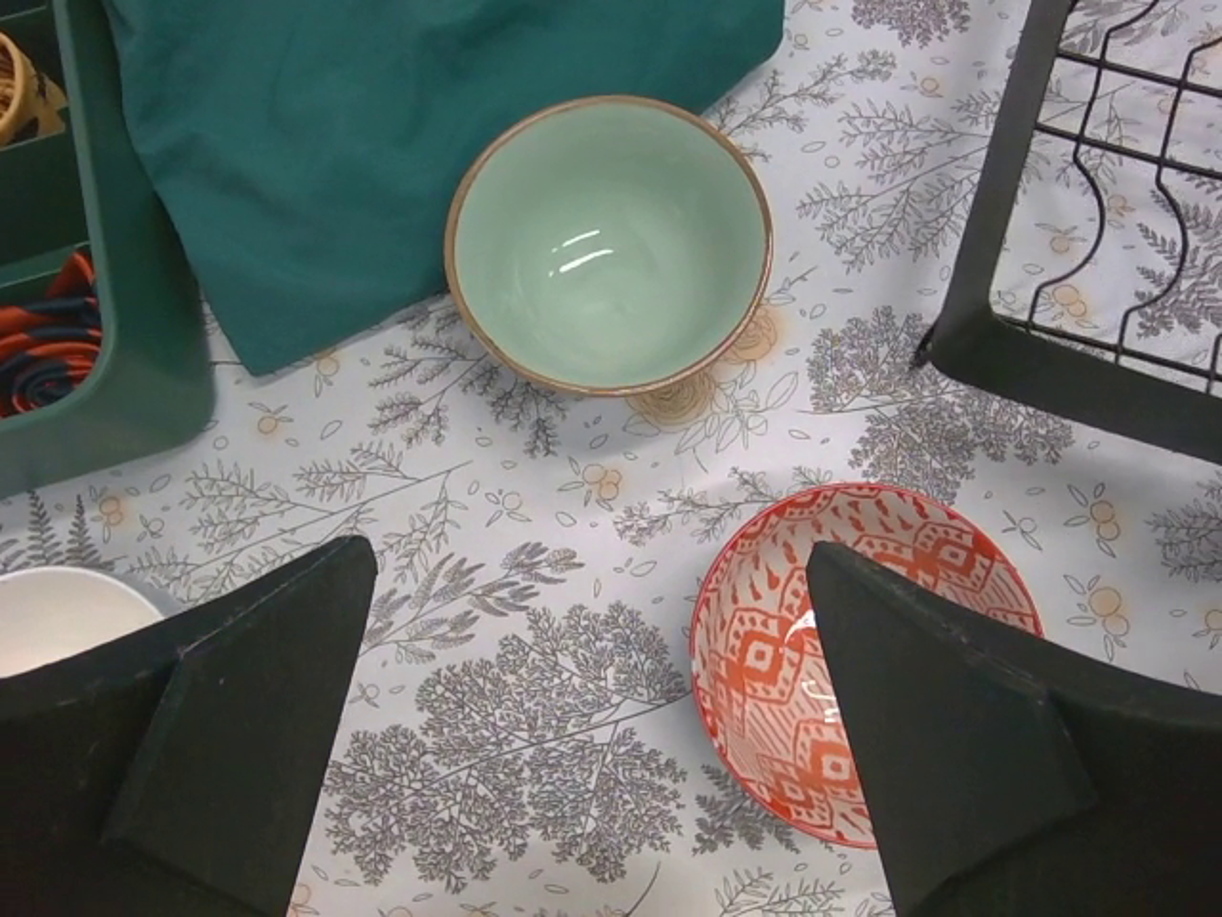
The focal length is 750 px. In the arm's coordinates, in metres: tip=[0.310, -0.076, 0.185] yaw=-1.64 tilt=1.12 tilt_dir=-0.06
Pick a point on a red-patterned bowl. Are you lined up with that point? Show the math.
Red-patterned bowl: at (760, 682)
Where the gripper would land if lowered straight down: (606, 604)
Error right in the picture ≈ 0.060 m
Error up in the picture ≈ -0.030 m
Picture right, in the arm's axes = (cos(yaw), sin(yaw)) = (cos(-1.64), sin(-1.64)) = (-0.069, -0.998)
Picture up, in the arm's axes = (-sin(yaw), cos(yaw)) = (0.998, -0.069)
Move = error right · picture right + error up · picture up = 0.060 · (-0.069, -0.998) + (-0.030) · (0.998, -0.069) = (-0.034, -0.058) m
Goal = tip + move = (0.310, -0.076) + (-0.034, -0.058) = (0.276, -0.134) m
Distance to move = √((-0.034)² + (-0.058)²) = 0.067 m
Lined up (within 0.02 m)? 0.067 ≥ 0.02, so no
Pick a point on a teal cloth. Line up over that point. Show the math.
Teal cloth: at (308, 132)
Where the gripper would land if lowered straight down: (606, 604)
Error right in the picture ≈ -0.125 m
Error up in the picture ≈ 0.194 m
Picture right, in the arm's axes = (cos(yaw), sin(yaw)) = (cos(-1.64), sin(-1.64)) = (-0.069, -0.998)
Picture up, in the arm's axes = (-sin(yaw), cos(yaw)) = (0.998, -0.069)
Move = error right · picture right + error up · picture up = -0.125 · (-0.069, -0.998) + 0.194 · (0.998, -0.069) = (0.202, 0.111) m
Goal = tip + move = (0.310, -0.076) + (0.202, 0.111) = (0.512, 0.035) m
Distance to move = √(0.202² + 0.111²) = 0.230 m
Lined up to begin with (within 0.02 m)? 0.230 ≥ 0.02, so no
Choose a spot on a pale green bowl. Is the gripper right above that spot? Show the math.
Pale green bowl: at (608, 230)
Where the gripper would land if lowered straight down: (606, 604)
Error right in the picture ≈ 0.002 m
Error up in the picture ≈ 0.150 m
Picture right, in the arm's axes = (cos(yaw), sin(yaw)) = (cos(-1.64), sin(-1.64)) = (-0.069, -0.998)
Picture up, in the arm's axes = (-sin(yaw), cos(yaw)) = (0.998, -0.069)
Move = error right · picture right + error up · picture up = 0.002 · (-0.069, -0.998) + 0.150 · (0.998, -0.069) = (0.150, -0.012) m
Goal = tip + move = (0.310, -0.076) + (0.150, -0.012) = (0.460, -0.088) m
Distance to move = √(0.150² + (-0.012)²) = 0.150 m
Lined up (within 0.02 m)? 0.150 ≥ 0.02, so no
